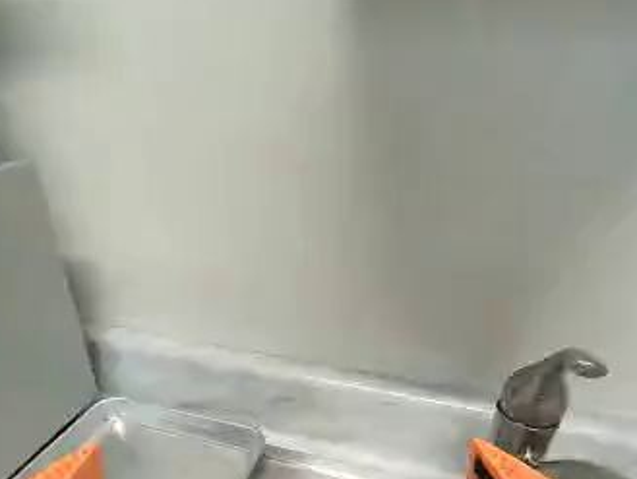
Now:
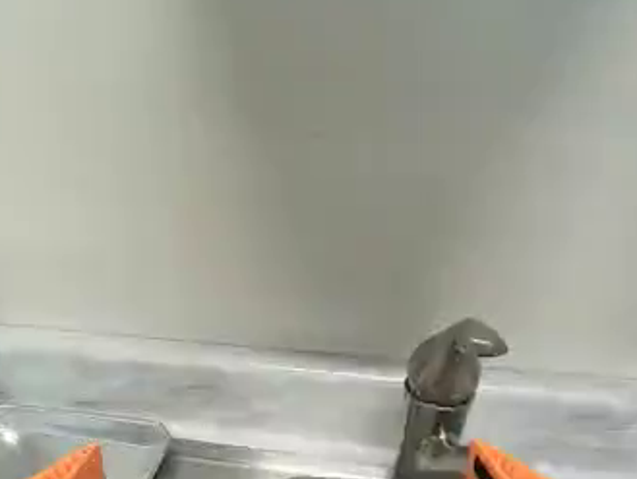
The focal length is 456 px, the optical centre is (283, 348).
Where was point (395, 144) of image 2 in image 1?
[503, 208]
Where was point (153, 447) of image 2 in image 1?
[248, 449]
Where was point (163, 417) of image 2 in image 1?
[261, 424]
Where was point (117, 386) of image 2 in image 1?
[221, 392]
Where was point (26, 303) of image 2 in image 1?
[155, 312]
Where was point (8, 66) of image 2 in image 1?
[193, 124]
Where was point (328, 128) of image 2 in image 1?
[446, 191]
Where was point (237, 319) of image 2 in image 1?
[338, 342]
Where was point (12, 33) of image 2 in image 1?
[203, 100]
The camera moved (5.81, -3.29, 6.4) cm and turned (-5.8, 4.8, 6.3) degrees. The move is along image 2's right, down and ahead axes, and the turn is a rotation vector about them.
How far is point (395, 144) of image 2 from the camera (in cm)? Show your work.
Same point in image 1: (503, 208)
Lens distortion: small
Without the rotation = (503, 208) rotated by (5.8, -4.8, -6.3) degrees = (446, 140)
Disparity in x = 446 - 395 = 51 px
Pixels from centre = 446 - 283 = 163 px
Depth = (focal length * move right - pixels from centre * move ahead) / disparity = (456 * 5.81 - 163 * 6.4) / 51 = (2649.36 - 1043.2) / 51 = 1606.16 / 51 = 31.5 cm
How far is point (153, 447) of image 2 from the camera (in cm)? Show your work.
Same point in image 1: (248, 449)
Lens distortion: small
Without the rotation = (248, 449) rotated by (5.8, -4.8, -6.3) degrees = (219, 407)
Disparity in x = 219 - 153 = 66 px
Pixels from centre = 219 - 283 = -64 px
Depth = (focal length * move right - pixels from centre * move ahead) / disparity = (456 * 5.81 - (-64) * 6.4) / 66 = (2649.36 - (-409.6)) / 66 = 3058.96 / 66 = 46.3 cm
